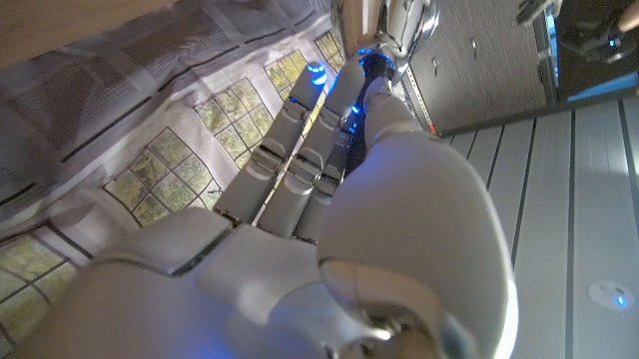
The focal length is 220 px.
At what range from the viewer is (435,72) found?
1979 mm

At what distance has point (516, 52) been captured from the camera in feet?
5.04

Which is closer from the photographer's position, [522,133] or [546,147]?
[546,147]

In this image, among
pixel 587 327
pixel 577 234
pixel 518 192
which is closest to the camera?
pixel 587 327

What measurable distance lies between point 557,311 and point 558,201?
58.8 cm

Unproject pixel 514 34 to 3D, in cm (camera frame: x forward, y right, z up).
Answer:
(148.3, 127.5, 94.5)

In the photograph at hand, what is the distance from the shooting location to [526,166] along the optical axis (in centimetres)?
150.3

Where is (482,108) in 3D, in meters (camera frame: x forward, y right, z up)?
(1.932, 1.384, 0.637)

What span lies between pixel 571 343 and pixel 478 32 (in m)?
1.76

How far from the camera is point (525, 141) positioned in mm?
1652

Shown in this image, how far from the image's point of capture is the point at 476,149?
76.04 inches

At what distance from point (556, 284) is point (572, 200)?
1.574ft

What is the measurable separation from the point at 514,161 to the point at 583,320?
1.02 metres

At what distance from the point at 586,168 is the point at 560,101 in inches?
22.54

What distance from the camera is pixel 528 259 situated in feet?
3.71

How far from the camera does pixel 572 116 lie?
1.55m

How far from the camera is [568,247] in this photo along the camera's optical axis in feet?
3.52

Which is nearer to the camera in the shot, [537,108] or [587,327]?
[587,327]

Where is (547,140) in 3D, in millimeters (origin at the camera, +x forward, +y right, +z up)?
(1544, 1557, 304)

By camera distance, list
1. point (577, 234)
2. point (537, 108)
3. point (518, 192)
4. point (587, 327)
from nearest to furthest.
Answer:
point (587, 327) < point (577, 234) < point (518, 192) < point (537, 108)

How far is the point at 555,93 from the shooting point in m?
1.55

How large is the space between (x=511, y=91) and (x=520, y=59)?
228mm

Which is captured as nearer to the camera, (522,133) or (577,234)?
(577,234)
